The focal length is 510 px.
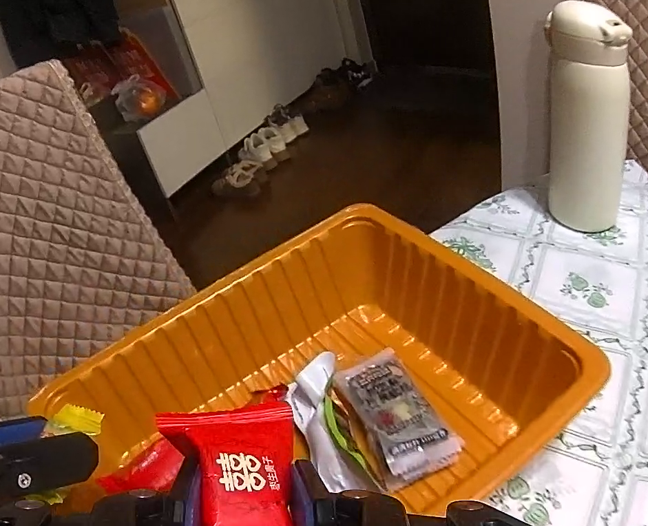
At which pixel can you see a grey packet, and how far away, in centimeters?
(400, 416), 27.3 centimeters

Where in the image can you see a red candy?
[245,492]

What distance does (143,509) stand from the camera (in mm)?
82

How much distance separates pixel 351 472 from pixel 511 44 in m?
1.192

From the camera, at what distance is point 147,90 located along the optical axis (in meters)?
1.907

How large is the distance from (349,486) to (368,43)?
10.015ft

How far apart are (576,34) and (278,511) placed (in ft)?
1.191

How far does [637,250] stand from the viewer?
1.230ft

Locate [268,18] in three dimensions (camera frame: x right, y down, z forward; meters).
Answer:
(-0.221, -1.180, 2.269)

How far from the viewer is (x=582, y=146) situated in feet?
1.200

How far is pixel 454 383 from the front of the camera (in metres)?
0.312

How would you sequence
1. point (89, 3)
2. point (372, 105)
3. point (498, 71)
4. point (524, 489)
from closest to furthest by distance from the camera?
point (524, 489) < point (498, 71) < point (89, 3) < point (372, 105)

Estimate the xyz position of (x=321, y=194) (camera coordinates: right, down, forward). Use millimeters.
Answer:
(-4, -264, 1978)

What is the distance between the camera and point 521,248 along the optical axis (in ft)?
1.301

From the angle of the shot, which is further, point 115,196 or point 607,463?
point 115,196

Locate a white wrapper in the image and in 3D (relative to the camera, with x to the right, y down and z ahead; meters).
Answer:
(314,416), at (-0.004, 0.086, 0.281)

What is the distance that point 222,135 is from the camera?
2.173 metres

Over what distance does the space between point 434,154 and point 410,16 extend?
1168 millimetres

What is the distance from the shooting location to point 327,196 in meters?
1.966

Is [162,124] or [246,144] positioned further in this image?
[246,144]
